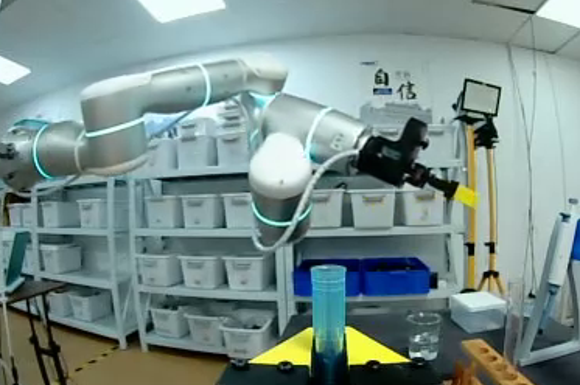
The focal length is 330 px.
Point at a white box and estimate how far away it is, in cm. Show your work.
Location: (372, 205)
Endpoints: (352, 208), (394, 208)
Size in the image = 394 - 352 = 42 px
Physical size ≈ 25.3 cm
Depth = focal length · physical size / size in the image = 330 · 25.3 / 42 = 198.8 cm
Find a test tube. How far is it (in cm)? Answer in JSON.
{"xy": [327, 365], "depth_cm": 10.0}
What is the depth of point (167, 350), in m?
2.15
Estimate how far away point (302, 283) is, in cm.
200.1
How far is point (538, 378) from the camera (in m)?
0.42
